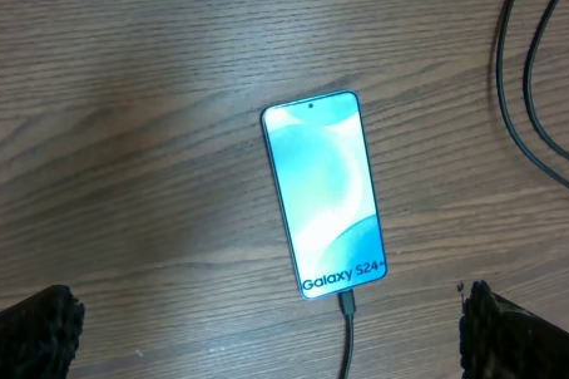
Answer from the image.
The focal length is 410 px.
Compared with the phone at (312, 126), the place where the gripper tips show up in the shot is lower.
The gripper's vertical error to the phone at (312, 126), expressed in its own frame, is 1.4 inches down.
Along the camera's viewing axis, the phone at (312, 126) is 12.0 inches out.
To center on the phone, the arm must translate right.
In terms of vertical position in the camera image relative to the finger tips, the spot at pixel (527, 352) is further down.
